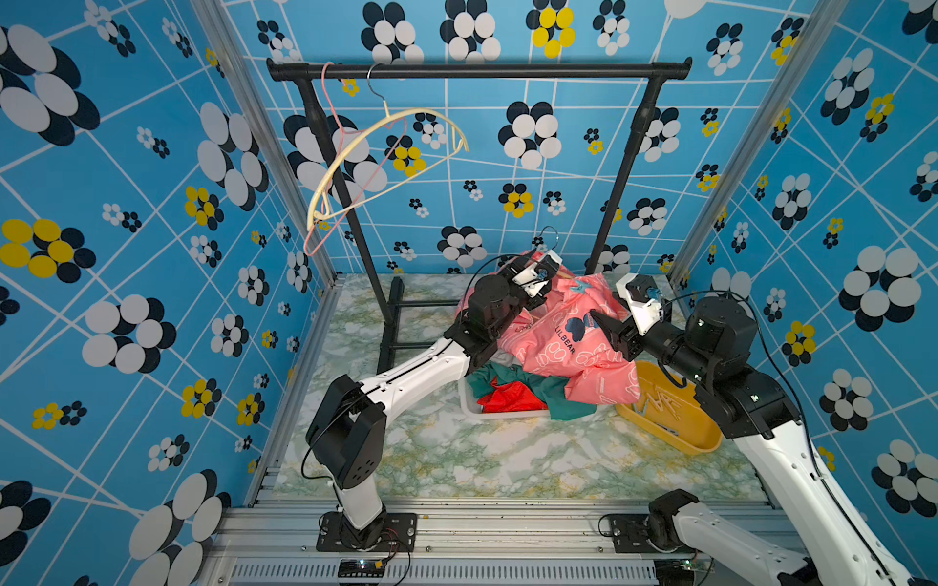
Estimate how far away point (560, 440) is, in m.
0.880
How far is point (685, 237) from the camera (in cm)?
114.2
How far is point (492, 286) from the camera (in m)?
0.591
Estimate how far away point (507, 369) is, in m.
0.871
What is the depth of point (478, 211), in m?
1.080
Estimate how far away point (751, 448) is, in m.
0.435
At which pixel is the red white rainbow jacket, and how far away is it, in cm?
(512, 397), 84.3 cm
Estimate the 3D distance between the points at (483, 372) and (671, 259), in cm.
79.4
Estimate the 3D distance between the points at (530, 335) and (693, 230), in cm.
70.9
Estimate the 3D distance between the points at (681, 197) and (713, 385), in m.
0.771
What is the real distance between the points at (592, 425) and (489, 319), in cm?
48.9
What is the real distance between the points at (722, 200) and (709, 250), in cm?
15.4
